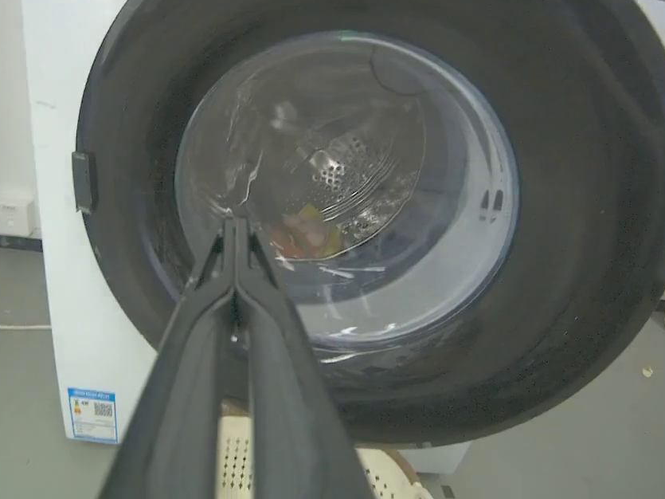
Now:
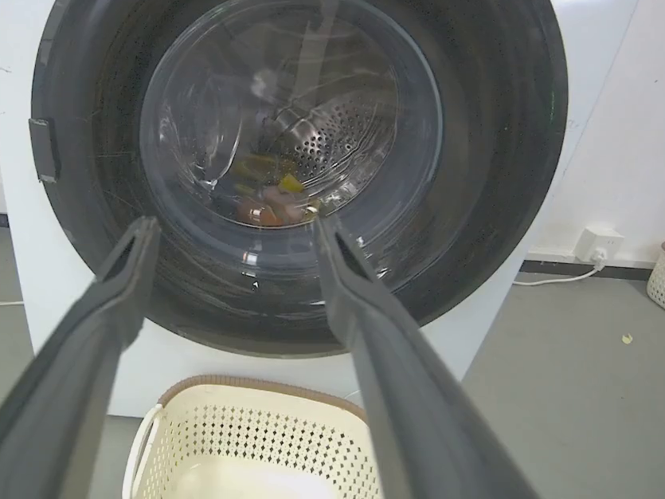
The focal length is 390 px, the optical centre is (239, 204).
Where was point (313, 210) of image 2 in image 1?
[334, 239]
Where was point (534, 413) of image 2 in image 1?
[558, 448]
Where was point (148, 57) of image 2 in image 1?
[188, 97]
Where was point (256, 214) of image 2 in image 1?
[277, 241]
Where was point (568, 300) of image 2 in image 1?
hidden
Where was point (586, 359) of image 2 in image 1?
[607, 393]
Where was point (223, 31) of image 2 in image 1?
[260, 73]
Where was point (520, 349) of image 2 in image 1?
hidden
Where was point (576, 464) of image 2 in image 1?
out of view
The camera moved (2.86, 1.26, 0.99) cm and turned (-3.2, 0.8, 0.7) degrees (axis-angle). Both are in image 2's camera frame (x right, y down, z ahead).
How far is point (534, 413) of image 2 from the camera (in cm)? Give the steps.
Same point in image 1: (558, 448)
Lens distortion: too large to triangulate
Depth ≈ 69.9 cm
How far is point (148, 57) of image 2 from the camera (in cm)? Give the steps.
Same point in image 1: (188, 97)
Lens distortion: small
Corrected for the turn = (188, 97) rotated by (3.2, -0.8, -0.7) degrees = (180, 74)
Parallax in x = 180 − 148 = 32 px
Pixels from centre = 180 − 239 = -59 px
Depth = (focal length × move right − pixels from centre × move ahead) / parallax = (390 × 2.86 − (-59) × 0.99) / 32 = (1115.4 − (-58.41)) / 32 = 1173.81 / 32 = 36.7 cm
